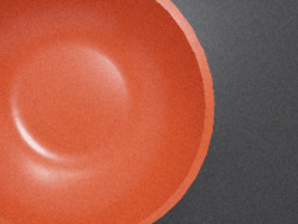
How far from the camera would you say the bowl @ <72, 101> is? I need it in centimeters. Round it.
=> 16 cm, roughly.
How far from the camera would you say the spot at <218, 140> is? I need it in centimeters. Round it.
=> 17 cm, roughly.
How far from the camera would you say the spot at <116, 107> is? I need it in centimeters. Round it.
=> 16 cm, roughly.
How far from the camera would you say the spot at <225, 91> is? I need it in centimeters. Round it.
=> 16 cm, roughly.
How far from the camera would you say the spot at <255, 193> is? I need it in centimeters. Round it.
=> 17 cm, roughly.
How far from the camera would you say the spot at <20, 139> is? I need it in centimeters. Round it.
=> 16 cm, roughly.
